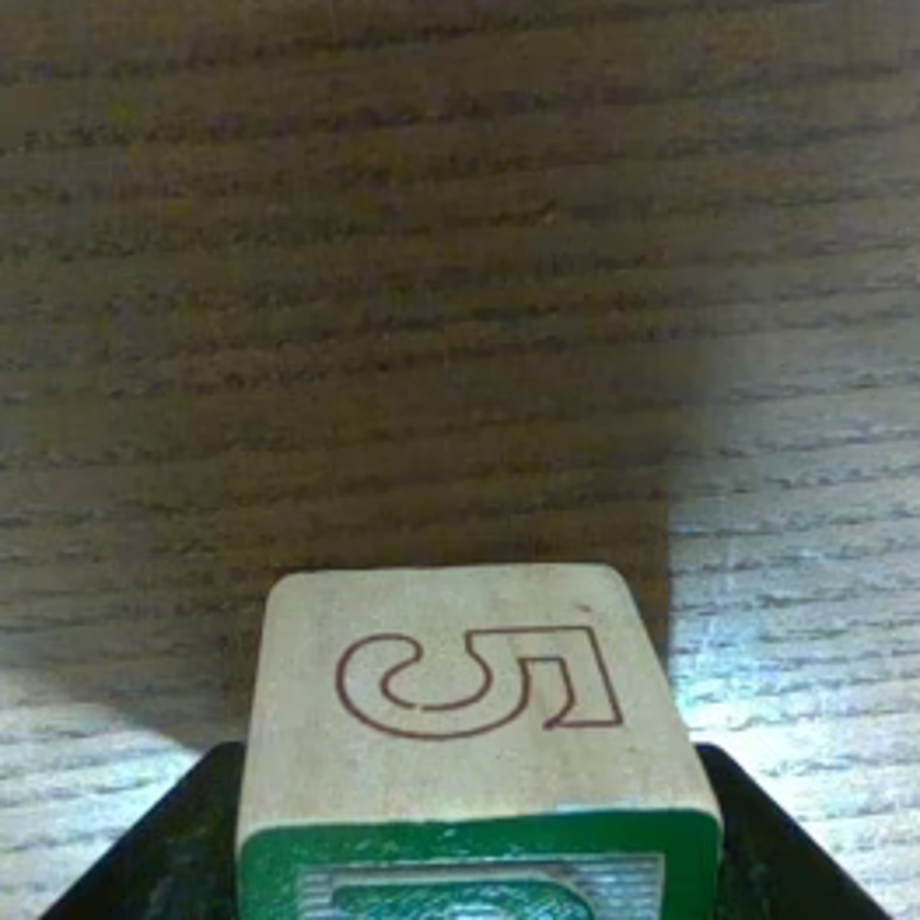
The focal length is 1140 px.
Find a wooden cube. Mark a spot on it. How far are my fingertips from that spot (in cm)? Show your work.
Where the fingertips would meet: at (441, 813), depth ≈ 9.5 cm
Wooden cube: at (480, 806), depth ≈ 7.1 cm
Ahead = object depth - fingertip depth = 7.1 - 9.5 = -2.4 cm
Right of the fingertips ≈ 0.3 cm
Down from the fingertips ≈ -0.9 cm
Straight-line distance = √(ahead² + right² + down²) = √((-2.4)² + 0.3² + (-0.9)²) = 2.6 cm
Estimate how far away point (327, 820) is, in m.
0.070
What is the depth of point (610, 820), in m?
0.070
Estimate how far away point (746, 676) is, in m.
0.102
